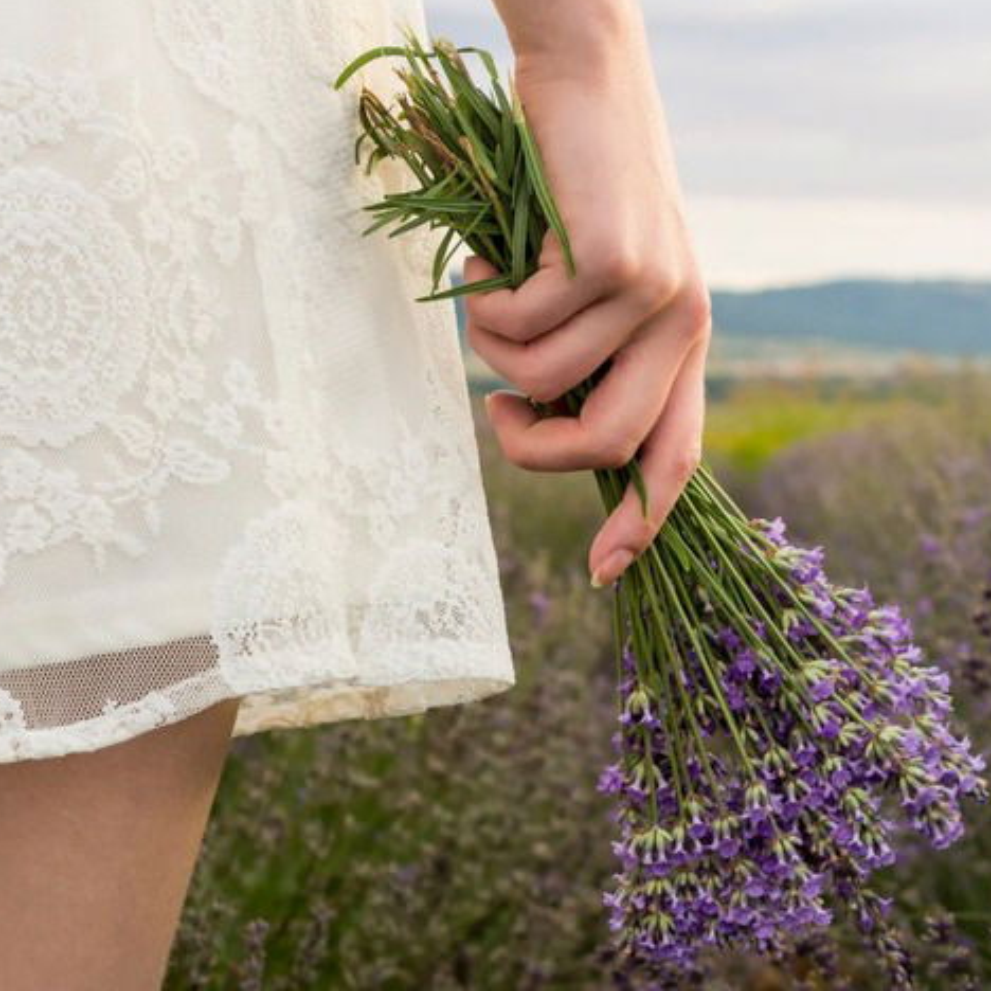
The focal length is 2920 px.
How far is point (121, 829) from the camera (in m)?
0.845
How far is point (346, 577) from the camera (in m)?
0.894
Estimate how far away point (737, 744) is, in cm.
98.4
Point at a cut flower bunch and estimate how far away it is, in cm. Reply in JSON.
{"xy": [699, 619], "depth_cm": 100.9}
